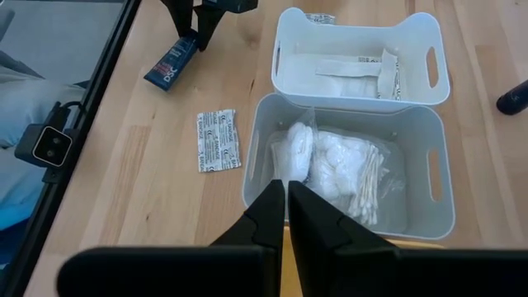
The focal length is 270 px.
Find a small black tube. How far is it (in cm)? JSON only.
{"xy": [163, 74], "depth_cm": 38.9}
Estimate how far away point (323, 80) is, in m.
0.393
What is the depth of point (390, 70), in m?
0.379
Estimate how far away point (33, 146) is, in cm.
32.0
